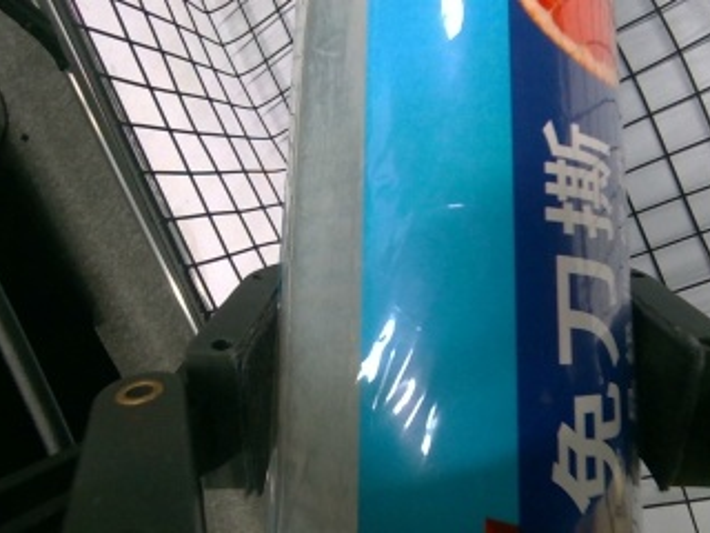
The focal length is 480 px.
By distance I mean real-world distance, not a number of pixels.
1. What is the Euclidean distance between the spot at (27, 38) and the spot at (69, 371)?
77.2 cm
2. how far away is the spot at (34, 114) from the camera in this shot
120.7 cm
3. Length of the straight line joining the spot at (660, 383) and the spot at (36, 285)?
131.2 cm
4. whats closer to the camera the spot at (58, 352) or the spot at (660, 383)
the spot at (660, 383)
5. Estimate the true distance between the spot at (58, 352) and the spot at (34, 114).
58.2 cm
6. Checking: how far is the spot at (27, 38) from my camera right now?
116.0 cm
